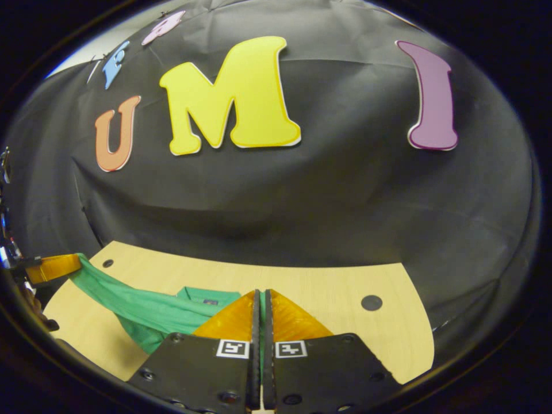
Q1. The spot at (x=259, y=287) to the table at (x=331, y=287), how far?
[1] 1.9 inches [2] 7.2 inches [3] 3.7 inches
A1. [2]

Q2. what is distance between the spot at (x=368, y=252) and the spot at (x=367, y=261)
[1] 1.7 inches [2] 0.9 inches
A2. [1]

Q3. At what distance from the camera does the table at (x=331, y=287) appear?
[1] 27.8 inches [2] 15.9 inches [3] 5.2 inches [4] 9.1 inches
A3. [2]

Q4. What's the camera depth reading for the spot at (x=337, y=175)?
[1] 46.9 inches [2] 85.5 inches [3] 14.1 inches [4] 25.7 inches
A4. [3]

